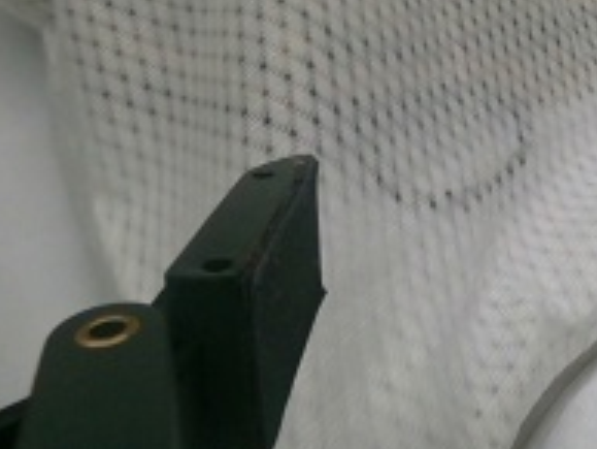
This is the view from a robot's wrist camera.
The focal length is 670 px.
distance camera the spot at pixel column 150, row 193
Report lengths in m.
0.214 m
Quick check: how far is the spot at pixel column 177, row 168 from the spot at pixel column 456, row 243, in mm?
88 mm
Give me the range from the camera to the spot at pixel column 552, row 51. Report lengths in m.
0.242 m
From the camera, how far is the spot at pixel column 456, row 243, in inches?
8.2 in
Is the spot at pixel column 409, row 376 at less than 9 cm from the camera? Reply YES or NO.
NO
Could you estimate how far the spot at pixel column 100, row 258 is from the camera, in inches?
8.5 in
